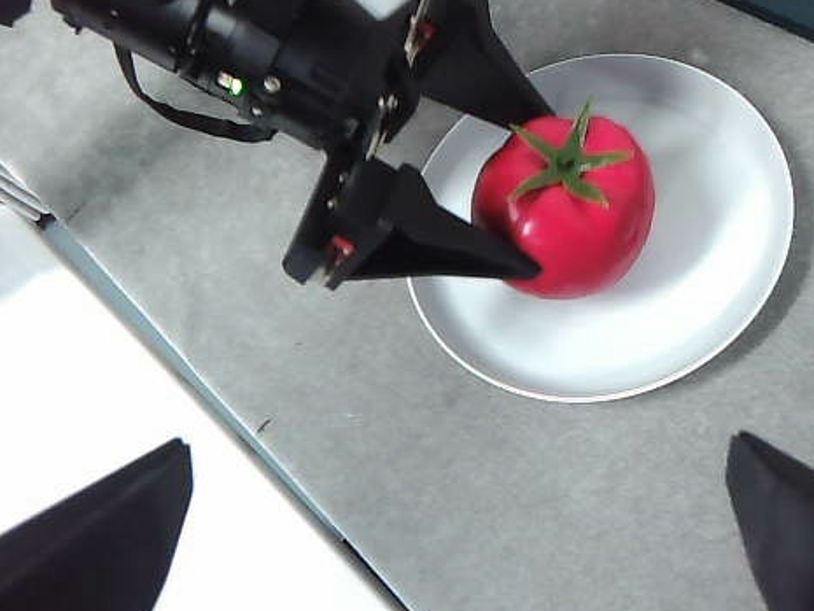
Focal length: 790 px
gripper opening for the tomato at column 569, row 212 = 70mm
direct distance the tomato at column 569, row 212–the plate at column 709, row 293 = 85mm
